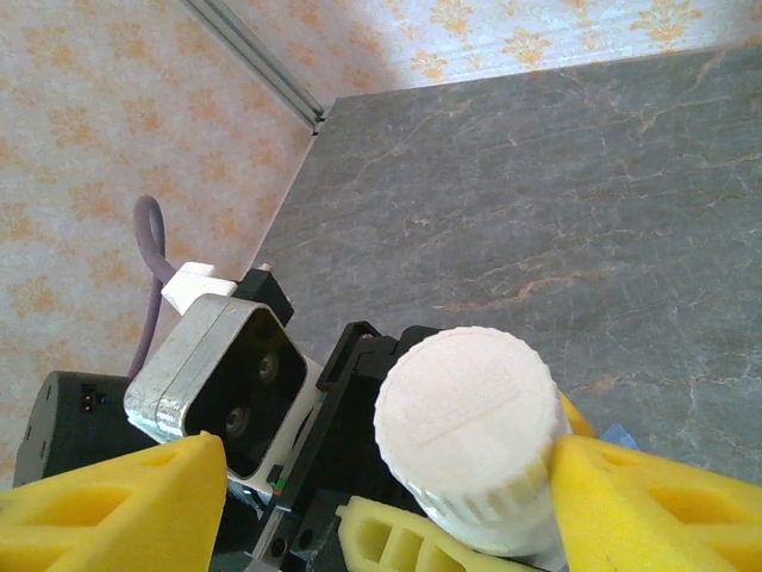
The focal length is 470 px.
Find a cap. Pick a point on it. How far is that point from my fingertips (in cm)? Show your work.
Where the fingertips would meet: at (387, 457), depth ~ 9.3 cm
Cap: at (470, 417), depth ~ 9.3 cm
Ahead = object depth - fingertip depth = 9.3 - 9.3 = 0.0 cm
Right of the fingertips ~ 1.7 cm
Down from the fingertips ~ -0.8 cm
Distance = sqrt(ahead**2 + right**2 + down**2) = sqrt(0.0**2 + 1.7**2 + (-0.8)**2) = 1.9 cm
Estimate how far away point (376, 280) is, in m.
0.568
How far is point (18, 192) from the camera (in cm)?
57.0
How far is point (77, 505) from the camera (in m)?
0.070
